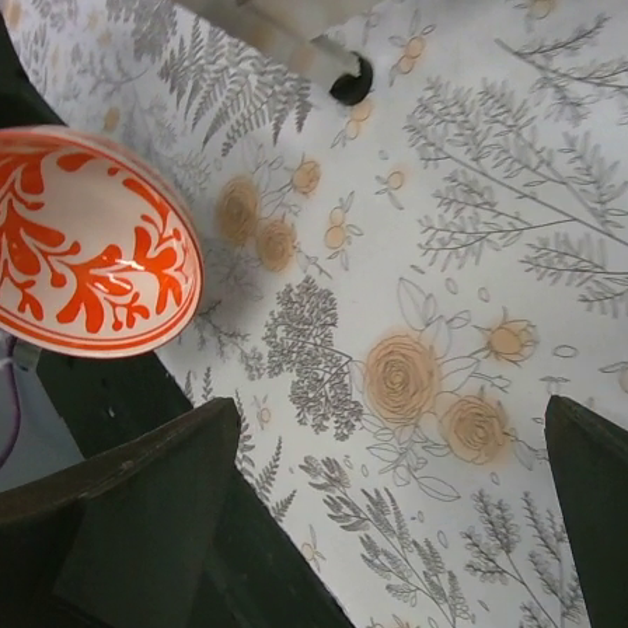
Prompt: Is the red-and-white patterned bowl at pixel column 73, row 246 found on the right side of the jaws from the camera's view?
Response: no

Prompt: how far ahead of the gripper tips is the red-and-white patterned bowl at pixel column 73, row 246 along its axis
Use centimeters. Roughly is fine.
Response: 13 cm

